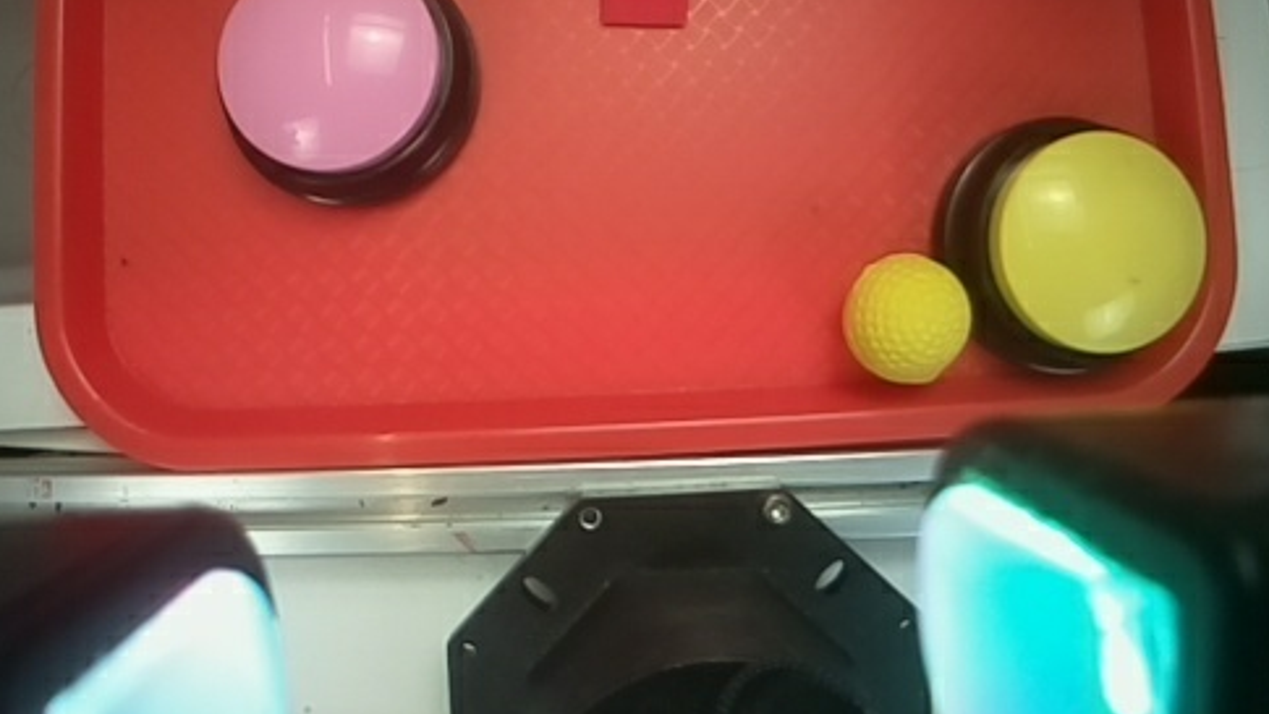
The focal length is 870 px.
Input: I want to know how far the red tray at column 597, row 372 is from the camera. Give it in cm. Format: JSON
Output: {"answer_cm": 28.9}
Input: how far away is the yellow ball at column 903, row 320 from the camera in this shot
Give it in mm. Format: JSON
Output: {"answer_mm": 265}
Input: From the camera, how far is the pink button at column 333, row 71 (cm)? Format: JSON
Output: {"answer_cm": 25.9}
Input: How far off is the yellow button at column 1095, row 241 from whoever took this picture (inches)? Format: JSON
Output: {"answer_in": 10.1}
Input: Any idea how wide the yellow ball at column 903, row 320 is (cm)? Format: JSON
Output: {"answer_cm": 3.9}
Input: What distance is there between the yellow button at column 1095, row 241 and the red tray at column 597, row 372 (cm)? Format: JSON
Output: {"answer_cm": 16.1}
